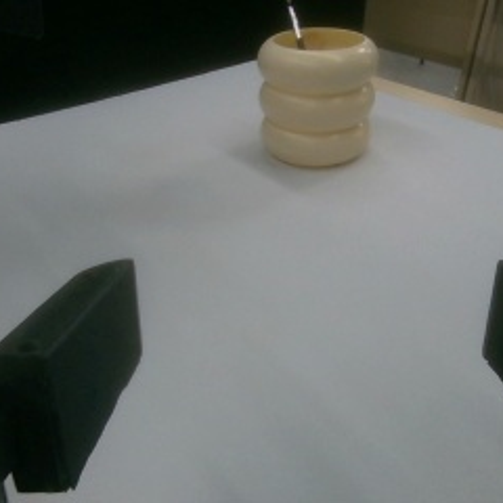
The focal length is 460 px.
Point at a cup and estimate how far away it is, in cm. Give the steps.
Location: (319, 97)
Opposite edges: (260, 96), (374, 96)
Apparent size = 374 − 260 = 114 px
True size ≈ 9.6 cm
Depth = focal length × true size ÷ apparent size = 460 × 9.6 ÷ 114 = 38.7 cm
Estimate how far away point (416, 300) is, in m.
0.27
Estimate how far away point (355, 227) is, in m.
0.33
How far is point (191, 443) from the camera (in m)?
0.20
